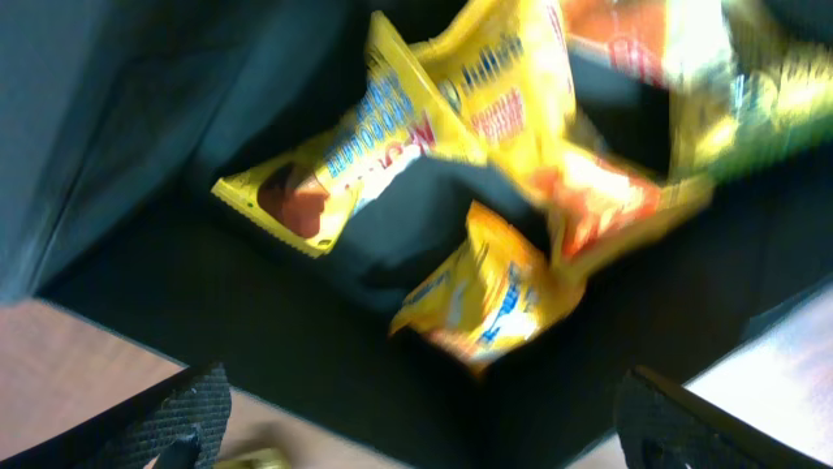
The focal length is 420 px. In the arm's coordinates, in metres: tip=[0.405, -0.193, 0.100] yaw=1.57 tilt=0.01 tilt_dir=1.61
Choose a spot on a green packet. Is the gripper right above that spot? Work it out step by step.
Green packet: at (752, 115)
Spot straight below the gripper: (415, 207)
Error right in the picture ≈ 0.102 m
Error up in the picture ≈ 0.050 m
Picture right, in the arm's axes = (cos(yaw), sin(yaw)) = (cos(1.57), sin(1.57)) = (0.001, 1.000)
Picture up, in the arm's axes = (-sin(yaw), cos(yaw)) = (-1.000, 0.001)
Move = error right × picture right + error up × picture up = 0.102 × (0.001, 1.000) + 0.050 × (-1.000, 0.001) = (-0.050, 0.102) m
New position = tip + move = (0.405, -0.193) + (-0.050, 0.102) = (0.355, -0.091) m
Length of the move = √((-0.050)² + 0.102²) = 0.114 m
Lined up (within 0.02 m)? 0.114 ≥ 0.02, so no
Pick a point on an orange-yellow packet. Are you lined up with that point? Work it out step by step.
Orange-yellow packet: at (614, 210)
Spot straight below the gripper: (415, 207)
Error right in the picture ≈ 0.069 m
Error up in the picture ≈ 0.017 m
Picture right, in the arm's axes = (cos(yaw), sin(yaw)) = (cos(1.57), sin(1.57)) = (0.001, 1.000)
Picture up, in the arm's axes = (-sin(yaw), cos(yaw)) = (-1.000, 0.001)
Move = error right × picture right + error up × picture up = 0.069 × (0.001, 1.000) + 0.017 × (-1.000, 0.001) = (-0.017, 0.069) m
New position = tip + move = (0.405, -0.193) + (-0.017, 0.069) = (0.388, -0.124) m
Length of the move = √((-0.017)² + 0.069²) = 0.071 m
Lined up (within 0.02 m)? 0.071 ≥ 0.02, so no
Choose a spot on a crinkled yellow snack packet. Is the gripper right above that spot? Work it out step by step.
Crinkled yellow snack packet: at (496, 64)
Spot straight below the gripper: (415, 207)
Error right in the picture ≈ 0.025 m
Error up in the picture ≈ 0.063 m
Picture right, in the arm's axes = (cos(yaw), sin(yaw)) = (cos(1.57), sin(1.57)) = (0.001, 1.000)
Picture up, in the arm's axes = (-sin(yaw), cos(yaw)) = (-1.000, 0.001)
Move = error right × picture right + error up × picture up = 0.025 × (0.001, 1.000) + 0.063 × (-1.000, 0.001) = (-0.063, 0.025) m
New position = tip + move = (0.405, -0.193) + (-0.063, 0.025) = (0.342, -0.168) m
Length of the move = √((-0.063)² + 0.025²) = 0.068 m
Lined up (within 0.02 m)? 0.068 ≥ 0.02, so no
